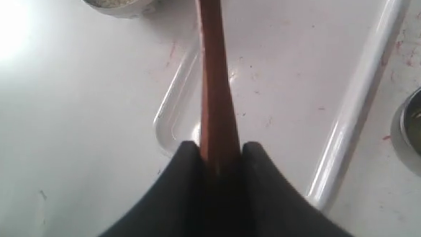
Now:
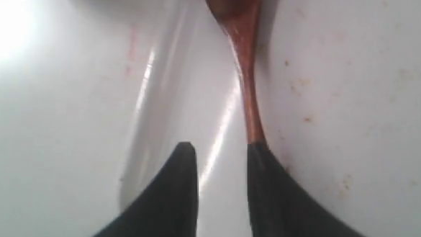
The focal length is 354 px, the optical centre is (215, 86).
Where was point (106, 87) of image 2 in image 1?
[156, 72]
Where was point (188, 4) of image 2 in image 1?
hidden
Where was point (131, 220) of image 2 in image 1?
on the gripper
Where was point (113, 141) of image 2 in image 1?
[158, 100]
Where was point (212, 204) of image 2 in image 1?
hidden
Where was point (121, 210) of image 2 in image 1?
on the gripper
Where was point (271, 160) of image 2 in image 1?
on the gripper
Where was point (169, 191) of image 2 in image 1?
on the gripper
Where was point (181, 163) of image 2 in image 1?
on the gripper
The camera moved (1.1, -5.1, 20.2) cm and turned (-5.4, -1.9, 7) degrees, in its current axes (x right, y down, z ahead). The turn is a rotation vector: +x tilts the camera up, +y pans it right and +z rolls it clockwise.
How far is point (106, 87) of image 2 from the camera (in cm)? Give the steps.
In image 1: (156, 72)
Lens distortion: small
Without the rotation = (156, 72) rotated by (5.4, 1.9, -7) degrees = (164, 45)
Parallax in x = 164 - 106 = 58 px
Pixels from centre = 164 - 215 = -51 px
Depth = (focal length × move right - pixels from centre × move ahead) / parallax = (354 × 1.1 - (-51) × 20.2) / 58 = (389.4 - (-1030.2)) / 58 = 1419.6 / 58 = 24.5 cm
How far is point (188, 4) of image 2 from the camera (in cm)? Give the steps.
In image 1: hidden, so can't triangulate
Depth by eye ≈ 22.1 cm
